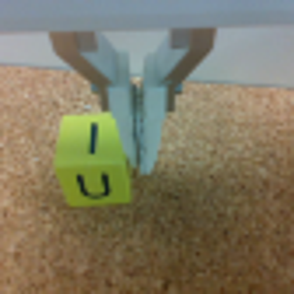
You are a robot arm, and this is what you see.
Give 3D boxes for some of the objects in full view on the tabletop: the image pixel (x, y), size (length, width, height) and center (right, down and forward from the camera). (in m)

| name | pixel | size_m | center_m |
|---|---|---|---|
| yellow letter cube | [92, 166] | [0.034, 0.033, 0.038] | [-0.026, 0.008, 0.193] |

